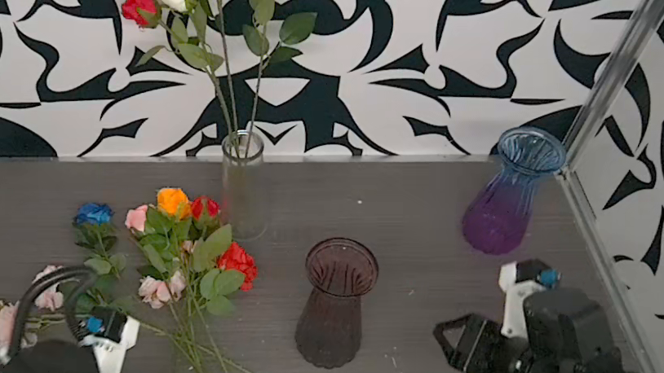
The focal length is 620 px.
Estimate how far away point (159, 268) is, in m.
1.008
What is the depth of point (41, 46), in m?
1.078
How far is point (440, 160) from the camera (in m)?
1.291
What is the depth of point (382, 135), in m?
1.259
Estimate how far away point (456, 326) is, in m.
0.723
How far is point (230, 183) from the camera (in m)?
1.044
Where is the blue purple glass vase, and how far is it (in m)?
(498, 217), 1.050 m
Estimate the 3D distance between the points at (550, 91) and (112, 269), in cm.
87.3
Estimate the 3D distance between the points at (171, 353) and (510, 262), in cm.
50.8
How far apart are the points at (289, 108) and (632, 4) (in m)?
0.603
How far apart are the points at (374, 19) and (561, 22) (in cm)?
32.5
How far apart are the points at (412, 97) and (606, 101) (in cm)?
35.3
